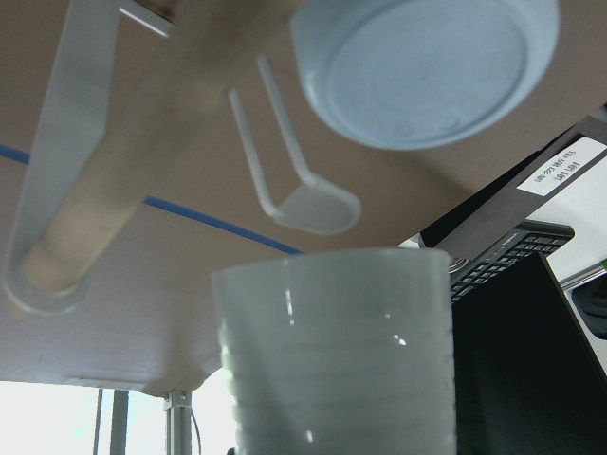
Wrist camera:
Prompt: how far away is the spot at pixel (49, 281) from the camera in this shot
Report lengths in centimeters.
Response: About 10.4 cm.

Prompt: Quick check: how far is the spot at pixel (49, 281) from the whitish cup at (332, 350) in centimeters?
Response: About 6.8 cm.

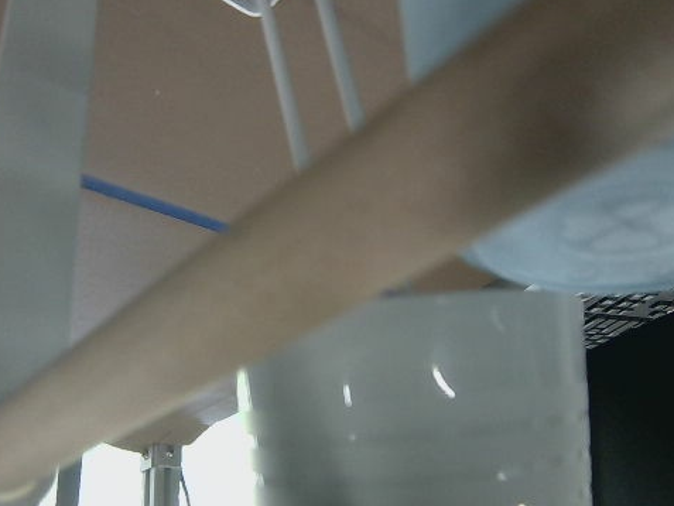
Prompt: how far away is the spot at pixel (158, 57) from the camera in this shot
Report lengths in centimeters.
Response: About 25.4 cm.

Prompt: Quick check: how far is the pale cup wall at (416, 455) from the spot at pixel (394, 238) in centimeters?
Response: About 4.8 cm.

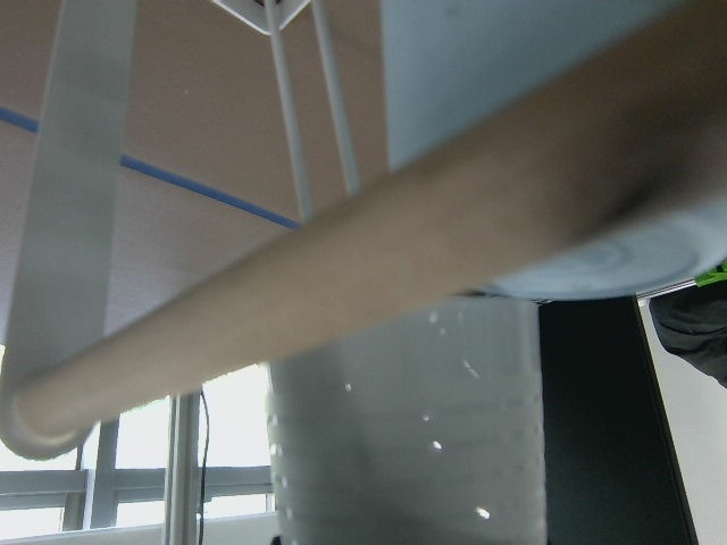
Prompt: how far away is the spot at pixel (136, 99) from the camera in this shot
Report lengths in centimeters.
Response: About 25.9 cm.

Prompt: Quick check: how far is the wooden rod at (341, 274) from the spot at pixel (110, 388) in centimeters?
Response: About 4.6 cm.

